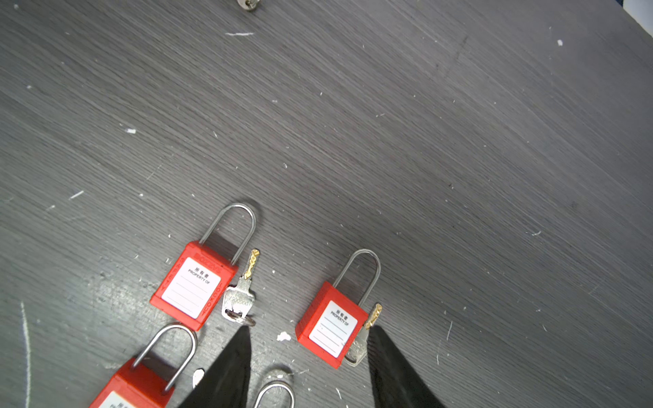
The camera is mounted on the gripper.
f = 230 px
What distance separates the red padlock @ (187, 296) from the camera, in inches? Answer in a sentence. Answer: From the viewpoint of this photo, the red padlock @ (187, 296) is 6 inches away.
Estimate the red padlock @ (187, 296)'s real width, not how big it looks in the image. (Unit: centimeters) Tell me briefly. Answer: The red padlock @ (187, 296) measures 4 centimeters across.
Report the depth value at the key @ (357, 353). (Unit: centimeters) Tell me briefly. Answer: The key @ (357, 353) is at a depth of 19 centimeters.
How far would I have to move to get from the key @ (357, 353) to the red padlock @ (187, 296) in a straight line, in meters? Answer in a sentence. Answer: In the real scene, the key @ (357, 353) and the red padlock @ (187, 296) are separated by 0.14 meters, point to point.
